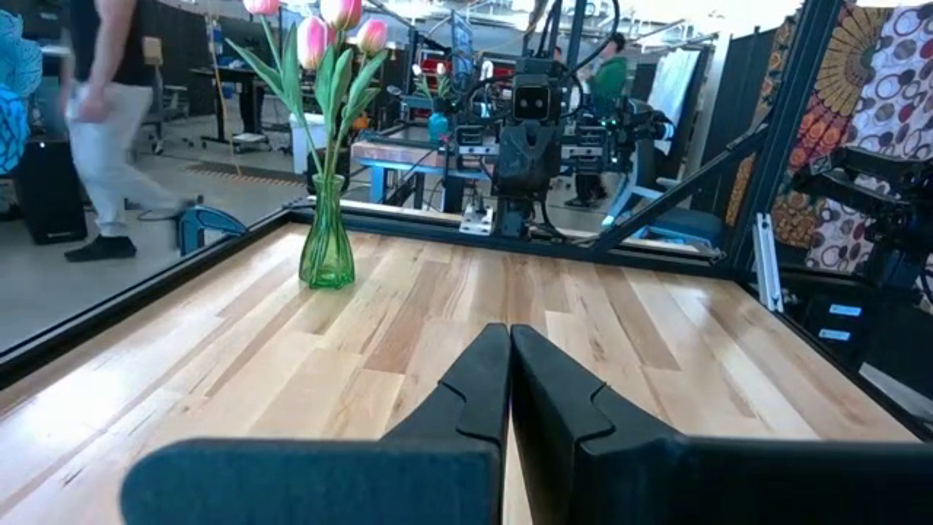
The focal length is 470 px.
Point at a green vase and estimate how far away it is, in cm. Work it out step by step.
Position in the image: (325, 271)
Edge pixels: (327, 177), (327, 288)
Size in the image = 288 - 177 = 111 px
True size ≈ 13.0 cm
Distance = focal length · true size / size in the image = 470 · 13.0 / 111 = 55.0 cm
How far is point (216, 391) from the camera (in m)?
0.368
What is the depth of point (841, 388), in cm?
46.9
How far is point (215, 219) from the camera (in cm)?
64.3
